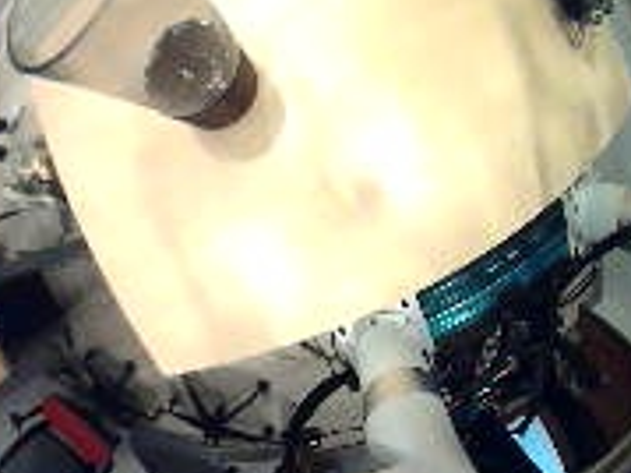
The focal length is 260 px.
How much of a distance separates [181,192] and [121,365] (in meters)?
1.710

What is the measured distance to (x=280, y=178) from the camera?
13.19 inches

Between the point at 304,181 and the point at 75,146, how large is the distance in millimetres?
406

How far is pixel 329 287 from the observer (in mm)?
370

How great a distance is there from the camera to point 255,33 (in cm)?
28.7

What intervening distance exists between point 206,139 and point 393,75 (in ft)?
0.861

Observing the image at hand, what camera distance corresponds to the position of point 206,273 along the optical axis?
14.44 inches

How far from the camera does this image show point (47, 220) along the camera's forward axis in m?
1.075

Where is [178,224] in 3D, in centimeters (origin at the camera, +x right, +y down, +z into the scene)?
(-19.9, -1.6, 34.9)

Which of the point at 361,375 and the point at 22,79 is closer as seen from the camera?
the point at 361,375

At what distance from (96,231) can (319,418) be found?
1523 mm

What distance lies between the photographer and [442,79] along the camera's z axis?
0.306 metres

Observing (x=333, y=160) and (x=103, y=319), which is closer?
(x=333, y=160)

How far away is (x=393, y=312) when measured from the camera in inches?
16.35

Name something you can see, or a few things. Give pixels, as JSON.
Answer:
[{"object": "tall clear glass vase", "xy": [132, 15]}]

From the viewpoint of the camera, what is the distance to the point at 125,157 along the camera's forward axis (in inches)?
12.72

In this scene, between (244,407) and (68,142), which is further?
(244,407)

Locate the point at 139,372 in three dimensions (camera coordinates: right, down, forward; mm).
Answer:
(-1052, 916, 1336)
